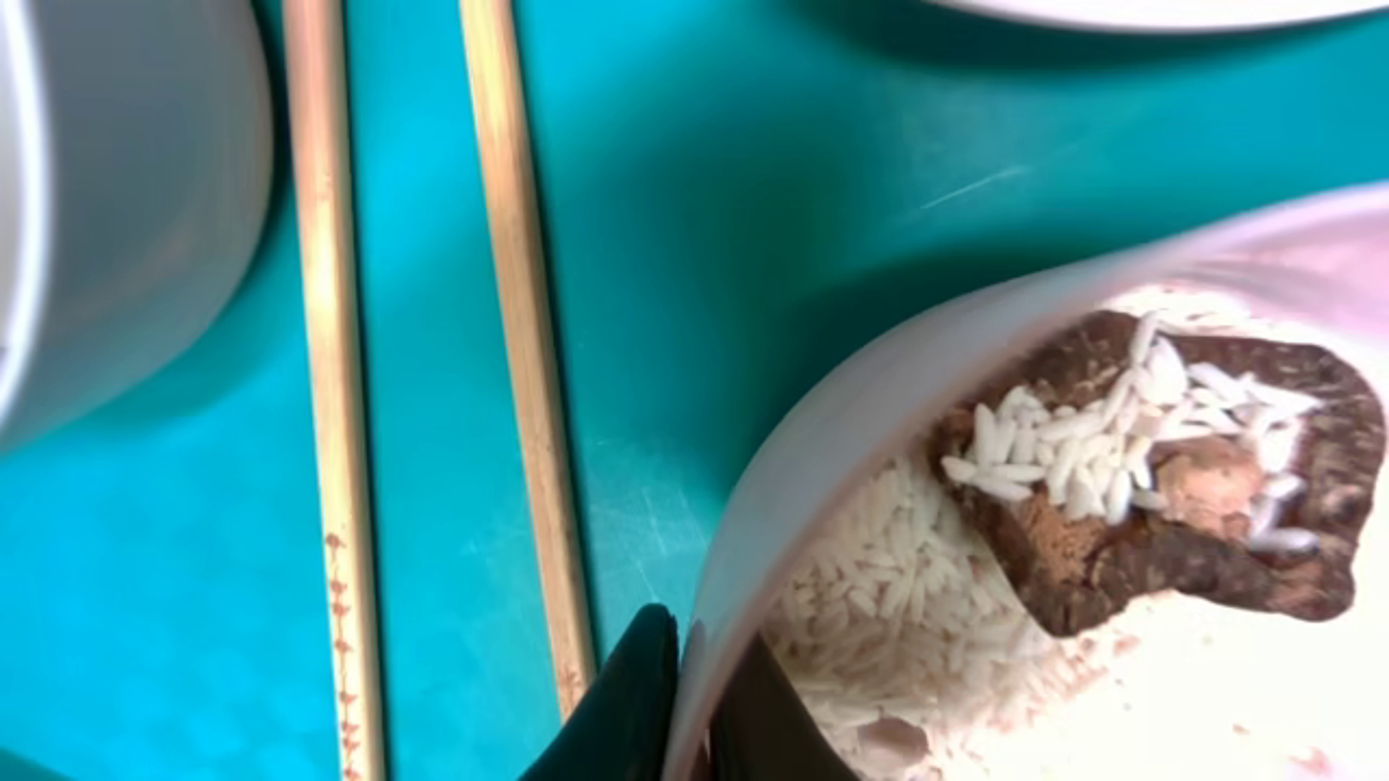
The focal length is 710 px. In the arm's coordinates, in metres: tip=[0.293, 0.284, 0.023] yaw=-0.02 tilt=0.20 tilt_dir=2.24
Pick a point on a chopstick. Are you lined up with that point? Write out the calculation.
Chopstick: pixel (489, 31)
Going straight down, the gripper lands at: (705, 561)
Offset right in the image ≈ -0.032 m
Offset up in the image ≈ 0.080 m
Image right, in the arm's axes = (cos(yaw), sin(yaw)) = (cos(-0.02), sin(-0.02)) = (1.000, -0.020)
Image up, in the arm's axes = (-sin(yaw), cos(yaw)) = (0.020, 1.000)
Move = offset right × image right + offset up × image up = -0.032 × (1.000, -0.020) + 0.080 × (0.020, 1.000) = (-0.030, 0.081) m
New position = tip + move = (0.293, 0.284) + (-0.030, 0.081) = (0.263, 0.365) m
Length of the move = √((-0.030)² + 0.081²) = 0.086 m
Lined up (within 0.02 m)? 0.086 ≥ 0.02, so no
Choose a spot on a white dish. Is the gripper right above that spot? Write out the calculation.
White dish: pixel (133, 74)
Going straight down, the gripper lands at: (705, 561)
Offset right in the image ≈ -0.061 m
Offset up in the image ≈ 0.072 m
Image right, in the arm's axes = (cos(yaw), sin(yaw)) = (cos(-0.02), sin(-0.02)) = (1.000, -0.020)
Image up, in the arm's axes = (-sin(yaw), cos(yaw)) = (0.020, 1.000)
Move = offset right × image right + offset up × image up = -0.061 × (1.000, -0.020) + 0.072 × (0.020, 1.000) = (-0.060, 0.073) m
New position = tip + move = (0.293, 0.284) + (-0.060, 0.073) = (0.233, 0.357) m
Length of the move = √((-0.060)² + 0.073²) = 0.094 m
Lined up (within 0.02 m)? 0.094 ≥ 0.02, so no
